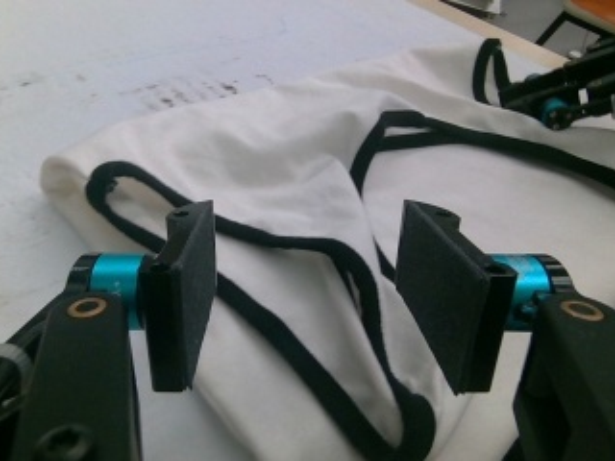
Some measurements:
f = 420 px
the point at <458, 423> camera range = 148 millimetres.
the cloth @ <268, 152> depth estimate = 211 millimetres.
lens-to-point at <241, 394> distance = 138 millimetres.
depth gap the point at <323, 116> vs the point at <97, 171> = 71 millimetres.
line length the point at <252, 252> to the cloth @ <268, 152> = 60 millimetres.
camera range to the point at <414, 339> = 156 millimetres.
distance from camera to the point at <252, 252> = 177 millimetres.
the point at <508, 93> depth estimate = 307 millimetres.
